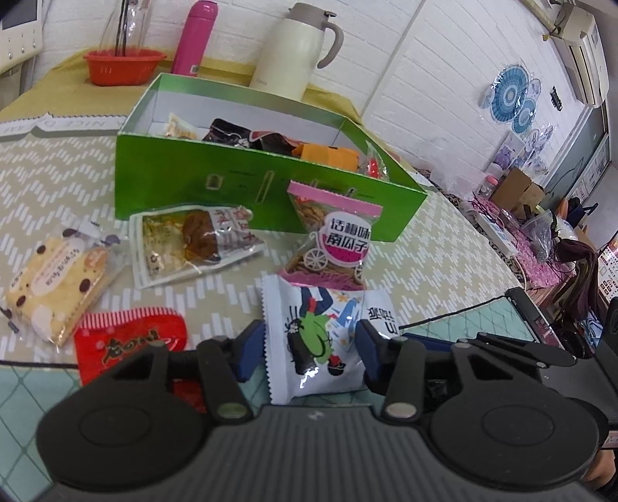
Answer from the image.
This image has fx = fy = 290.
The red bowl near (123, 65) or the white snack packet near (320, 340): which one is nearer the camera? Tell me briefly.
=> The white snack packet is closest.
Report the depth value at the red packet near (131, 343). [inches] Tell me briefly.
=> About 5 inches from the camera.
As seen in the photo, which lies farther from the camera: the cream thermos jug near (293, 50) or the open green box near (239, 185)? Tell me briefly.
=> The cream thermos jug is farther.
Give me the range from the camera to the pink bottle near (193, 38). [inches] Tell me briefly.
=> 17 inches from the camera.
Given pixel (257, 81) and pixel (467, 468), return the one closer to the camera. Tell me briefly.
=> Pixel (467, 468).
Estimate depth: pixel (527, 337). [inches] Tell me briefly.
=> 12 inches or so.
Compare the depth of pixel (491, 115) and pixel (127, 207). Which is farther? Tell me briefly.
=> I'd go with pixel (491, 115).
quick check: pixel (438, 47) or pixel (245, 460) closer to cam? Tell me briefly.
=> Pixel (245, 460) is closer to the camera.
